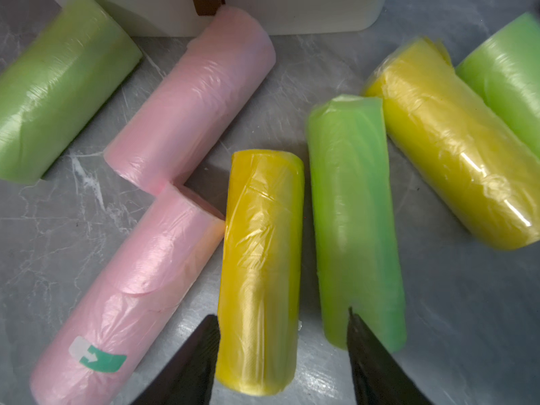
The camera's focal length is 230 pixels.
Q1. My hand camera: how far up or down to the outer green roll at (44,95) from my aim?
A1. 7.7 centimeters up

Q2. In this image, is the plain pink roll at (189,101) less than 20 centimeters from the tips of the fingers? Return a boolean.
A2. true

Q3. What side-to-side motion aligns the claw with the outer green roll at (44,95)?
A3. 16.5 centimeters to the left

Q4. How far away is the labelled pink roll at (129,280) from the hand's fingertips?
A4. around 9.1 centimeters

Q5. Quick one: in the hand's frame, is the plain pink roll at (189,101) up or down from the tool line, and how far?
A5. 7.4 centimeters up

